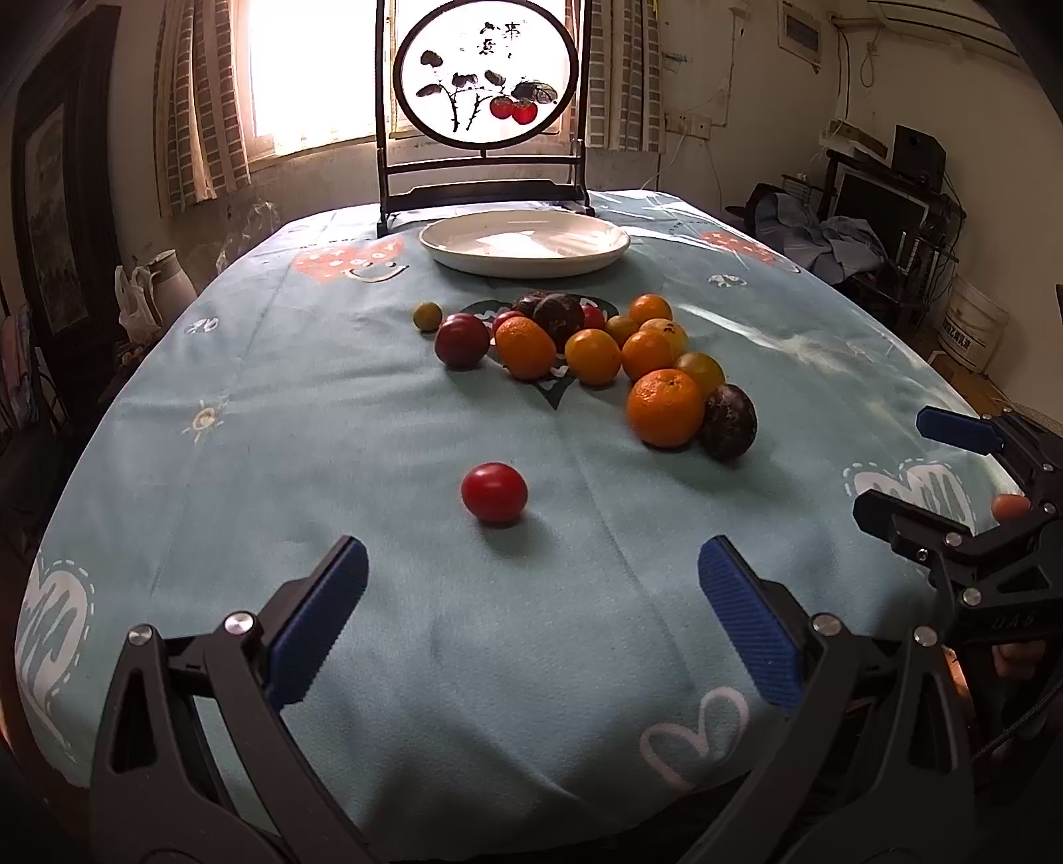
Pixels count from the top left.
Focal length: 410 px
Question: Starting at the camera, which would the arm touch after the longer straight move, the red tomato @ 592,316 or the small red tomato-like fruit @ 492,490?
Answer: the red tomato

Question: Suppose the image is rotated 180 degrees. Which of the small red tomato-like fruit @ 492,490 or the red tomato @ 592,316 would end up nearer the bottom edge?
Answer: the red tomato

